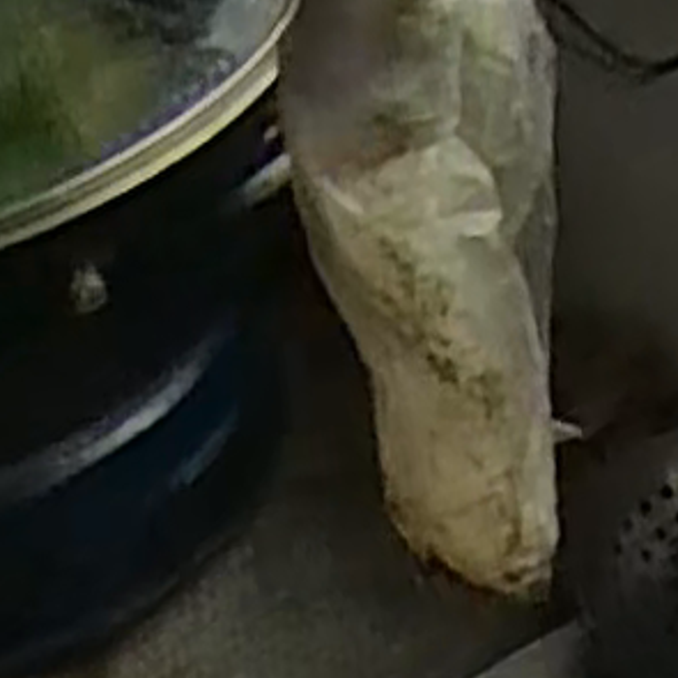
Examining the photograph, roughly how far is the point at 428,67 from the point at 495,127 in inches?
1.50

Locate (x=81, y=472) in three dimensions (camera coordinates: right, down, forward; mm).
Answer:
(-88, 46, 552)

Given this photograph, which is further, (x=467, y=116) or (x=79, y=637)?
(x=79, y=637)

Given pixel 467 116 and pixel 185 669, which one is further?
pixel 185 669

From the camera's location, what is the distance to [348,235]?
0.944 ft

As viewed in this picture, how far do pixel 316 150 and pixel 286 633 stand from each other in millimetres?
340

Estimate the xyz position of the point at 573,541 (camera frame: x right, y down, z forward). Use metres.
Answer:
(0.086, 0.074, 0.586)

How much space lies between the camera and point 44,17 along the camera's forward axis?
55.9cm

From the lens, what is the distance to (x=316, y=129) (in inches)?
11.15

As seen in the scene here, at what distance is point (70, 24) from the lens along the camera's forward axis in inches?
22.21

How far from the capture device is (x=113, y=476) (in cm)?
56.0

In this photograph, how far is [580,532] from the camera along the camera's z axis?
1.916 ft

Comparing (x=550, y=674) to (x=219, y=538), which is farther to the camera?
(x=219, y=538)

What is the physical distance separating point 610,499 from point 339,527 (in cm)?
10.8

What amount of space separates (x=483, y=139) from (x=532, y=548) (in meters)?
0.092

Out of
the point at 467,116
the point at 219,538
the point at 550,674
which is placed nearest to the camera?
the point at 467,116

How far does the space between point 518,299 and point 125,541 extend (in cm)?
29.5

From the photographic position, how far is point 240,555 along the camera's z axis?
61.6 centimetres

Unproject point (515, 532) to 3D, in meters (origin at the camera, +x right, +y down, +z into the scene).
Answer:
(0.037, 0.041, 0.336)

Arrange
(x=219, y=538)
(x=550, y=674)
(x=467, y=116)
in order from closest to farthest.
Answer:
(x=467, y=116) → (x=550, y=674) → (x=219, y=538)

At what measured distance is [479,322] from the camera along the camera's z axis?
0.301 m

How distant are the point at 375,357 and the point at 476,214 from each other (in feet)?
0.118

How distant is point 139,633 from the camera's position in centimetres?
59.1
